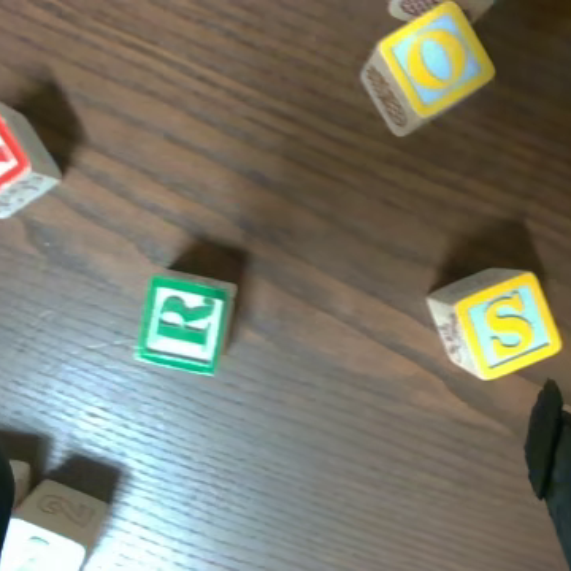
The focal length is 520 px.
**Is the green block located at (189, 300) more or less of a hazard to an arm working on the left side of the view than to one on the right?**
more

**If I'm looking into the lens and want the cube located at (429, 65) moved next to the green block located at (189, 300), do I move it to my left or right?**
right

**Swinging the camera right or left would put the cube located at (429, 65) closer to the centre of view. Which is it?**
right

